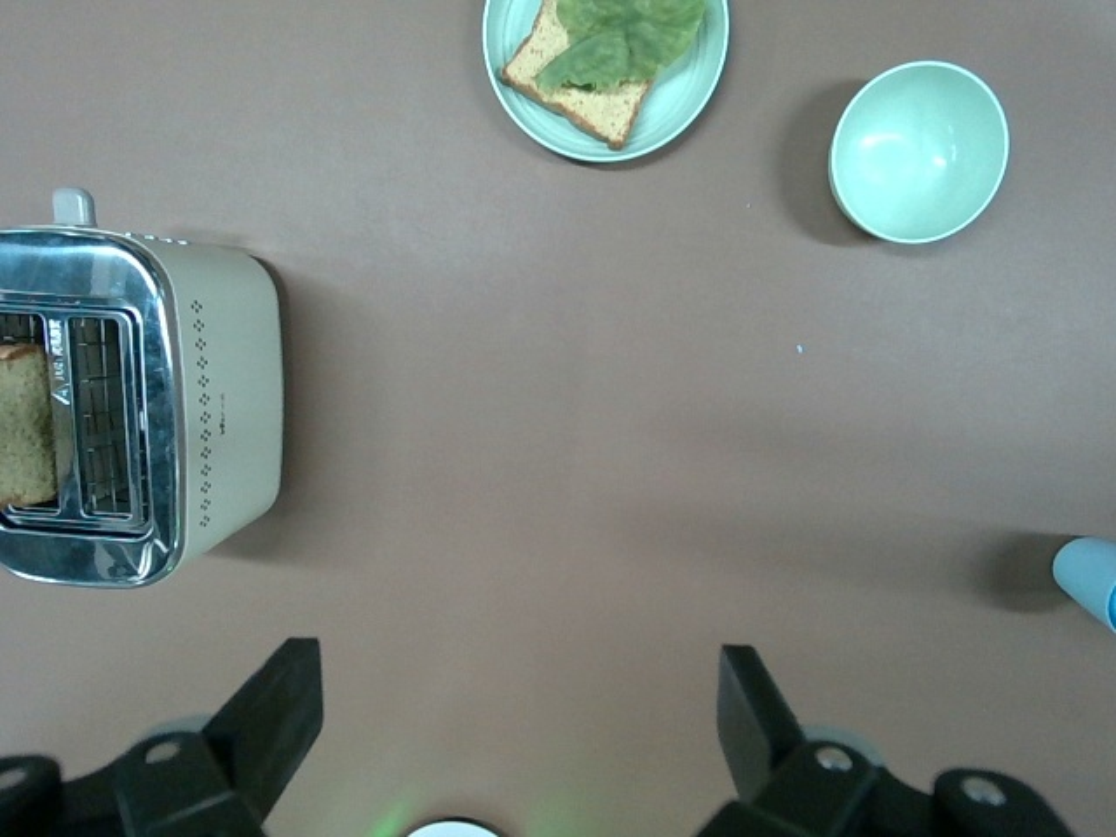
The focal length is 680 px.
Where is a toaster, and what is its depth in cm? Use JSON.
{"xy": [157, 330], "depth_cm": 44.3}
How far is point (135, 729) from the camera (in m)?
0.70
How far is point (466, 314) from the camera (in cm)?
60.9
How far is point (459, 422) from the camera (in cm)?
62.7
